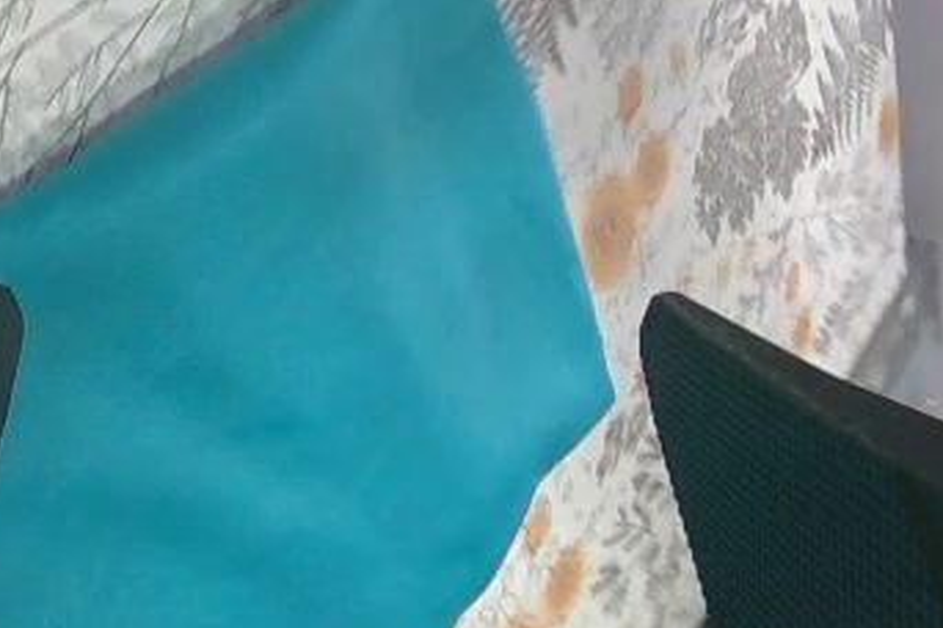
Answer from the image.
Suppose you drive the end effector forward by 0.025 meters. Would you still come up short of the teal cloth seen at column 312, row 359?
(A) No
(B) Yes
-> (B)
